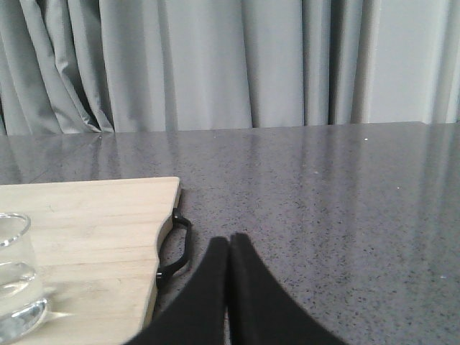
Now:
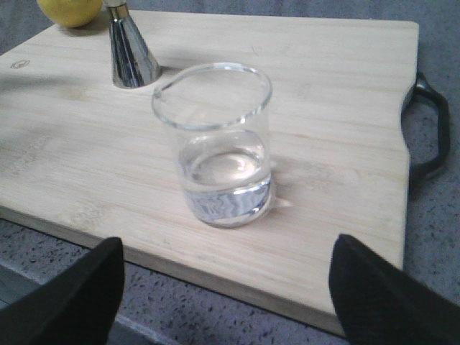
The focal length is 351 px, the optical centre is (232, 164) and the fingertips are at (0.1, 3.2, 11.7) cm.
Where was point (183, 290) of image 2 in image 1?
out of view
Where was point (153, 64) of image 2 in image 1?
out of view
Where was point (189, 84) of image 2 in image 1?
out of view
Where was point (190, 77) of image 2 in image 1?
out of view
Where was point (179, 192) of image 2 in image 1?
out of view
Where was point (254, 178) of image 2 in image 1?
[26, 298]
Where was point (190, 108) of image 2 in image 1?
out of view
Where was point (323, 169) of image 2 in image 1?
[93, 284]
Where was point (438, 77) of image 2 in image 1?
[193, 210]
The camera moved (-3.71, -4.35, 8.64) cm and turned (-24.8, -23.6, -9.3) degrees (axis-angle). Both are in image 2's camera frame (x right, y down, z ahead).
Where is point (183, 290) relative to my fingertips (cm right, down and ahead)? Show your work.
Match in image 1: out of view, so can't triangulate
Depth: about 16.4 cm
Right of the camera = (x - centre x) * depth / focal length = (183 - 232) * 16.4 / 351 = -2.3 cm
Down from the camera = (y - centre y) * depth / focal length = (290 - 164) * 16.4 / 351 = 5.9 cm
Offset = (right, down, depth) - fingertips = (-2.3, 5.9, 16.4) - (0.1, 3.2, 11.7) = (-2.4, 2.7, 4.7) cm
Would closing now pinch that exact spot? no
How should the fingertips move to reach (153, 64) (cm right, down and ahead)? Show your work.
Match in image 1: out of view, so can't triangulate
Depth: about 27.9 cm
Right of the camera = (x - centre x) * depth / focal length = (153 - 232) * 27.9 / 351 = -6.3 cm
Down from the camera = (y - centre y) * depth / focal length = (64 - 164) * 27.9 / 351 = -7.9 cm
Offset = (right, down, depth) - fingertips = (-6.3, -7.9, 27.9) - (0.1, 3.2, 11.7) = (-6.4, -11.1, 16.2) cm
Would closing now pinch that exact spot? no
